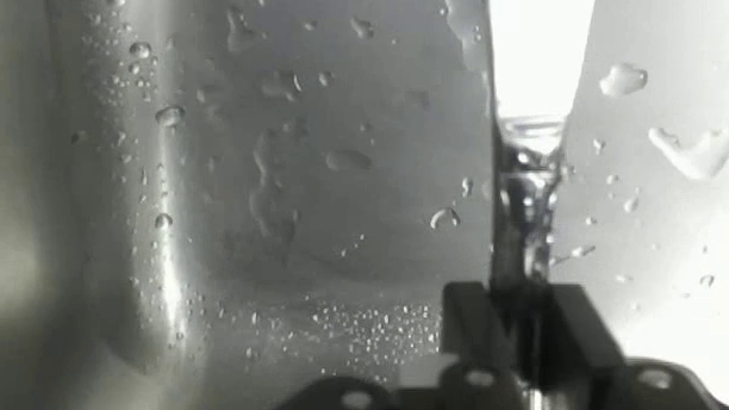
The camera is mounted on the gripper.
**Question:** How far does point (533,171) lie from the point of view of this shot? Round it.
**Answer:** 6in

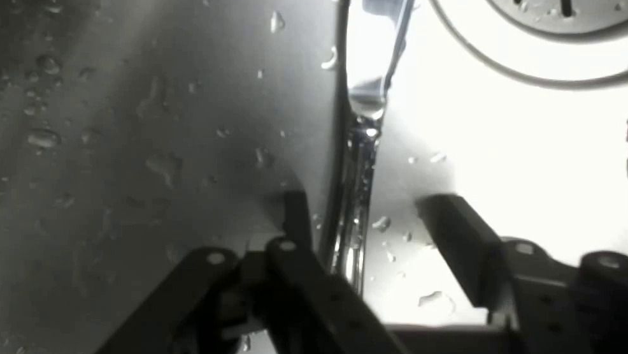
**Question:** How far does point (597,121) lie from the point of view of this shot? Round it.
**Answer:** 6in

